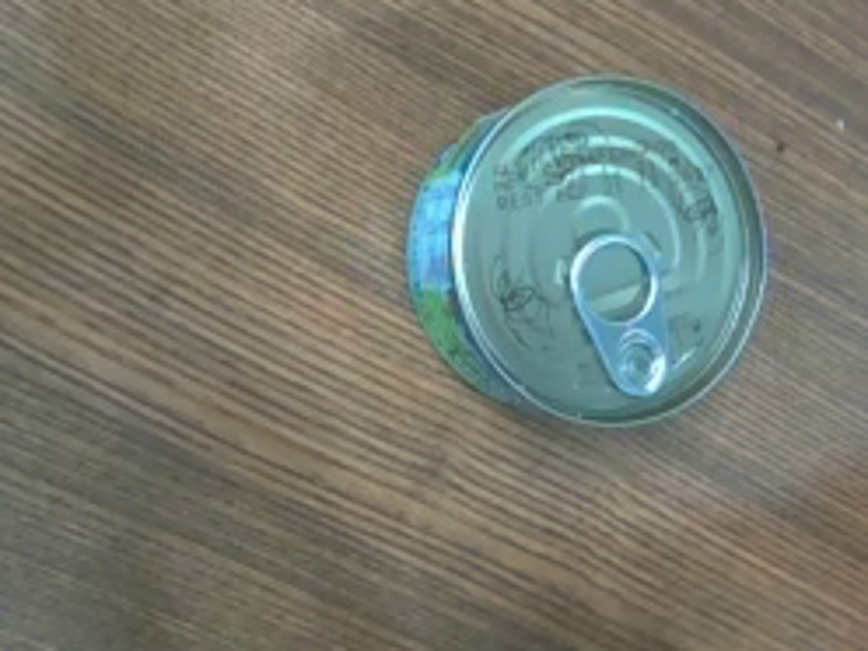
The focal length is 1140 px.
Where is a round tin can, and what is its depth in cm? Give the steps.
Pixel: (582, 222)
Opposite edges: (407, 250), (764, 250)
Size in pixels = 764 - 407 = 357 px
True size ≈ 8.0 cm
Depth = focal length × true size / size in pixels = 1140 × 8.0 / 357 = 25.5 cm
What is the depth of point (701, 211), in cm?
25.2
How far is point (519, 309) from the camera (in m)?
0.241
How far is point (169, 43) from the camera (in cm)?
25.2
